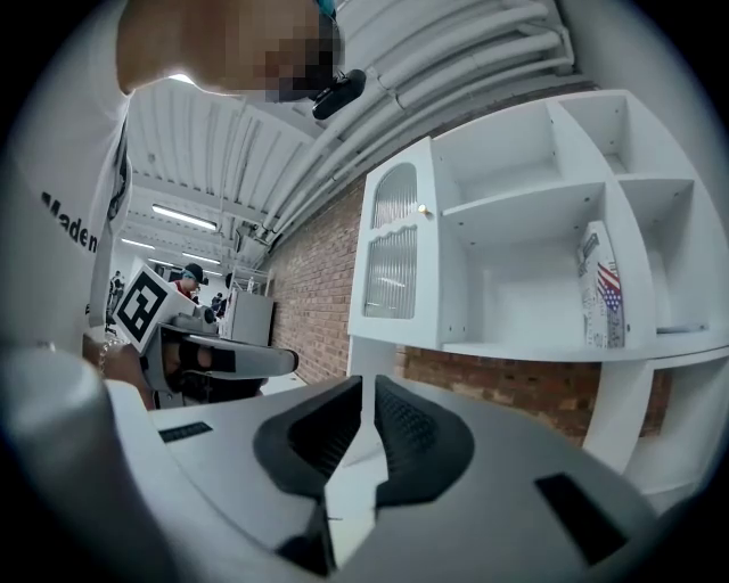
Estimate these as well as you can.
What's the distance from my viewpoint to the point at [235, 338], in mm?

About 1865 mm.

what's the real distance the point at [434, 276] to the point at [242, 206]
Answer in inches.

About 130.9 in.

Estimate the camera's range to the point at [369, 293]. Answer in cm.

About 51.4 cm.

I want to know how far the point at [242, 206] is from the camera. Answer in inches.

About 93.4 in.

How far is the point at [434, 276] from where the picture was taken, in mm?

About 359 mm.

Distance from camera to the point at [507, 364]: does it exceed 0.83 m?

No.

